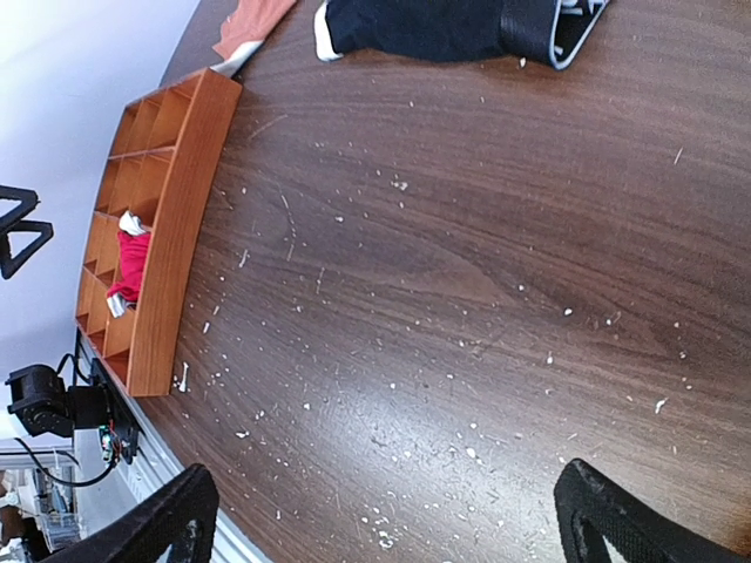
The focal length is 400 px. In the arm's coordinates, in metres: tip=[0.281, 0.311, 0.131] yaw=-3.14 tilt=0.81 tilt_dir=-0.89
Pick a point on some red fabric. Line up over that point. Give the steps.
Red fabric: pixel (134, 246)
Where the gripper would land: (514, 419)
Offset right in the picture ≈ -0.346 m
Offset up in the picture ≈ 0.142 m
Picture right, in the arm's axes = (cos(yaw), sin(yaw)) = (cos(-3.14), sin(-3.14)) = (-1.000, -0.002)
Picture up, in the arm's axes = (-sin(yaw), cos(yaw)) = (0.002, -1.000)
Move = offset right × picture right + offset up × picture up = -0.346 × (-1.000, -0.002) + 0.142 × (0.002, -1.000) = (0.346, -0.141) m
New position = tip + move = (0.281, 0.311) + (0.346, -0.141) = (0.627, 0.170) m
Distance to move = √(0.346² + (-0.141)²) = 0.374 m
Lined up before the move (within 0.02 m)? 0.374 ≥ 0.02, so no
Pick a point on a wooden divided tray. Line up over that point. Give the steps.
Wooden divided tray: pixel (139, 346)
Where the gripper would land: (514, 419)
Offset right in the picture ≈ -0.332 m
Offset up in the picture ≈ 0.041 m
Picture right, in the arm's axes = (cos(yaw), sin(yaw)) = (cos(-3.14), sin(-3.14)) = (-1.000, -0.002)
Picture up, in the arm's axes = (-sin(yaw), cos(yaw)) = (0.002, -1.000)
Move = offset right × picture right + offset up × picture up = -0.332 × (-1.000, -0.002) + 0.041 × (0.002, -1.000) = (0.332, -0.040) m
New position = tip + move = (0.281, 0.311) + (0.332, -0.040) = (0.613, 0.271) m
Distance to move = √(0.332² + (-0.040)²) = 0.334 m
Lined up before the move (within 0.02 m)? 0.334 ≥ 0.02, so no
